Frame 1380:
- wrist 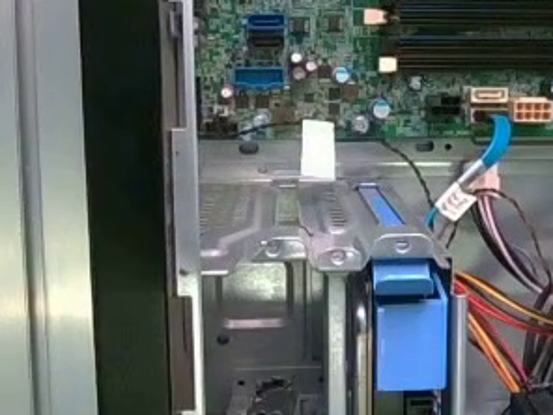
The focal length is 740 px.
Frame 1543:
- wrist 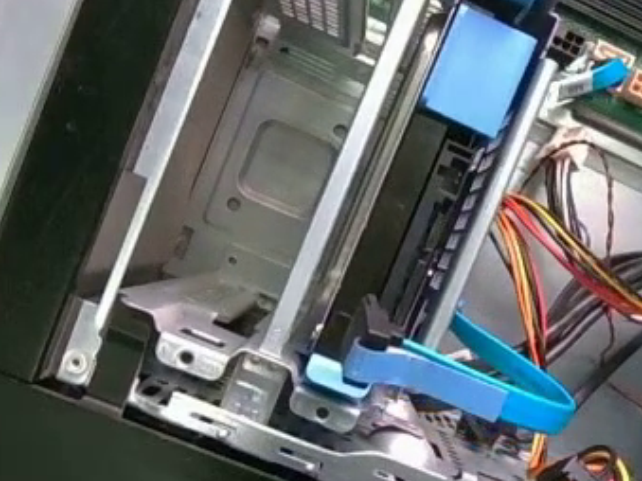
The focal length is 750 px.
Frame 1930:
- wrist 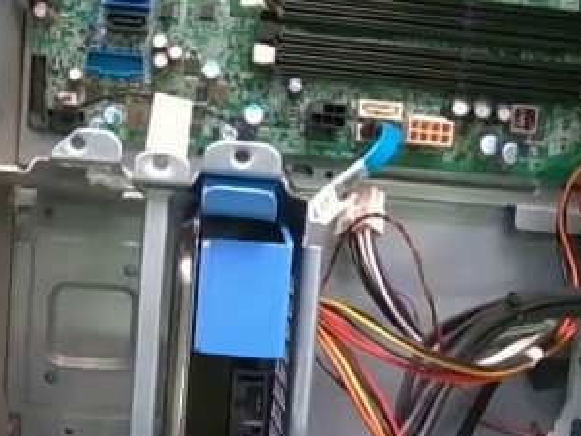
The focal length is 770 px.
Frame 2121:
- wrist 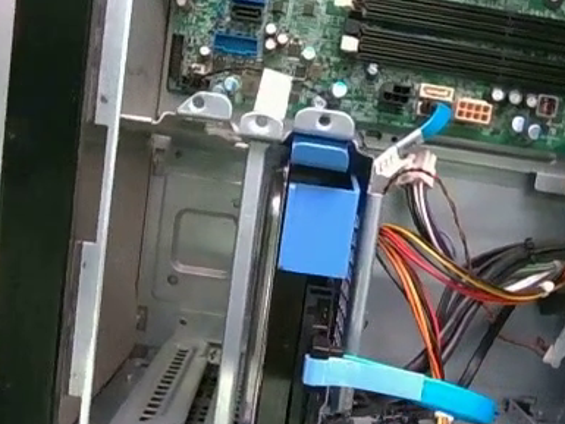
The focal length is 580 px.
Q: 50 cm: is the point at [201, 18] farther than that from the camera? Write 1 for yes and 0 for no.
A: 0
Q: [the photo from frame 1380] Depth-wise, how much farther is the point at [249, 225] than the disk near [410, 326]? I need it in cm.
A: 4.4 cm
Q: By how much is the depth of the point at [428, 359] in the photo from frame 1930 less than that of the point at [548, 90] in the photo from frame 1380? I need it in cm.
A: 7.2 cm
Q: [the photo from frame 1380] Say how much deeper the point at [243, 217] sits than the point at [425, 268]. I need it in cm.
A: 6.2 cm
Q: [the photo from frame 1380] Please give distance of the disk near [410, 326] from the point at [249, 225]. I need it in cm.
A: 7.1 cm
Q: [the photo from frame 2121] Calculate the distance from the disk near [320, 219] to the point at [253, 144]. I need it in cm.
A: 3.0 cm
